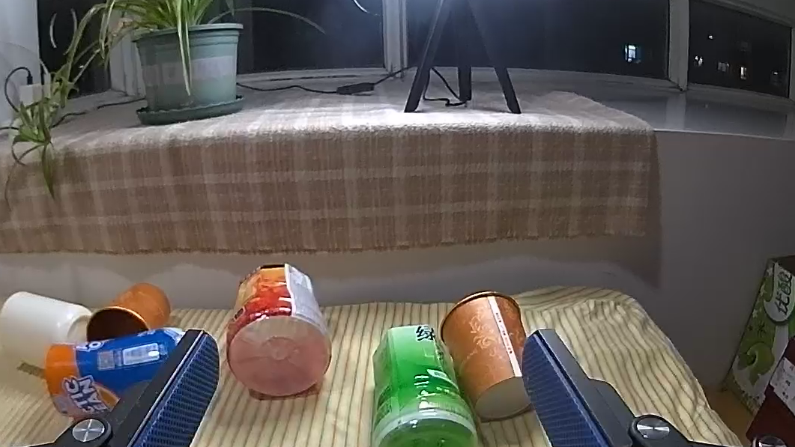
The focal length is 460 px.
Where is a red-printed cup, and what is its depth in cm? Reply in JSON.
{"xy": [279, 340], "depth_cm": 32.8}
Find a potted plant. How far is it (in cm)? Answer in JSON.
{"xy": [186, 67], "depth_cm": 44.0}
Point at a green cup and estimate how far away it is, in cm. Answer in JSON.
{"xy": [422, 407], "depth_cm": 25.3}
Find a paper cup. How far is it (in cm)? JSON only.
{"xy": [489, 355], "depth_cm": 31.1}
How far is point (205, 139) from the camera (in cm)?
43.4
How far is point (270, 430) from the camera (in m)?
0.310
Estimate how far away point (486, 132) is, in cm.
43.6
